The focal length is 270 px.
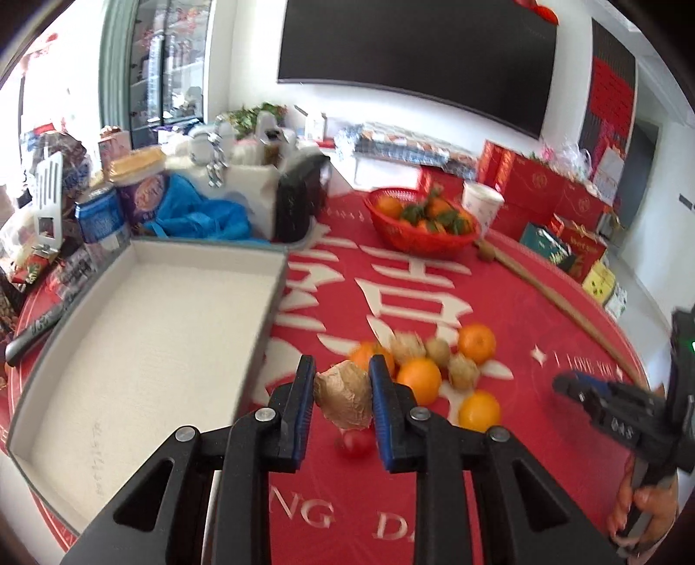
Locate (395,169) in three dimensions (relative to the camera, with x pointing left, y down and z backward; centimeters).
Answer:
(-32.5, -76.8, -145.8)

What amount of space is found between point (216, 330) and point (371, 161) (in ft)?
5.037

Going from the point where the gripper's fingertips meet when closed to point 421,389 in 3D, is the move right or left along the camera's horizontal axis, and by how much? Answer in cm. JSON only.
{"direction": "right", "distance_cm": 5.5}

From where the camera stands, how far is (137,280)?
24.0 centimetres

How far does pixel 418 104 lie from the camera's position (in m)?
1.386

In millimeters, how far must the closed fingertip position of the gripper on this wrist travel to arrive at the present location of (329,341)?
94

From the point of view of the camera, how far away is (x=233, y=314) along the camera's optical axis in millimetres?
228

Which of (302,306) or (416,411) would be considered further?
(302,306)

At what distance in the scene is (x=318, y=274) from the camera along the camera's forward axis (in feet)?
0.949

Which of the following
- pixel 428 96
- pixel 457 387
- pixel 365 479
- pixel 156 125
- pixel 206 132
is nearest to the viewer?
pixel 365 479

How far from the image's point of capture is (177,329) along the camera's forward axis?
0.673 ft

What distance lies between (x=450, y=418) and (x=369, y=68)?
1.894 m

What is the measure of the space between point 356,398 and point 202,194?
30.4cm

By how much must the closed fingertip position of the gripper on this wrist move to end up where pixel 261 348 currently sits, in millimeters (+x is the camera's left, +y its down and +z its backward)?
(58, 3, -57)

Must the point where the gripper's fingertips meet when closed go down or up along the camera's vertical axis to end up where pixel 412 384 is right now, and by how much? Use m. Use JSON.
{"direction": "down", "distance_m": 0.025}

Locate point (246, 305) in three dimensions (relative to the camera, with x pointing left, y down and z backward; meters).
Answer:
(0.087, 0.007, -0.238)

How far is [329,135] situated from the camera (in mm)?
1628

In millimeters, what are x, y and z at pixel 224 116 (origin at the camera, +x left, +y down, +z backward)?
(860, -1335, -1507)

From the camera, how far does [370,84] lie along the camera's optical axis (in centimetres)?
131.7

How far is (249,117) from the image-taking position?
1.470 metres

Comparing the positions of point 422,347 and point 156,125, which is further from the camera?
point 156,125

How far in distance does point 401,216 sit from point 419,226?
3.1 cm

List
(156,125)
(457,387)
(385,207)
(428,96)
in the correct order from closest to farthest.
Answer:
(457,387), (385,207), (428,96), (156,125)

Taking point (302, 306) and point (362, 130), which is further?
point (362, 130)

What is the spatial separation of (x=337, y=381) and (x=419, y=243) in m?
0.240

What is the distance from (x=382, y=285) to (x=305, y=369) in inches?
7.81

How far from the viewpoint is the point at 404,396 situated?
91 mm
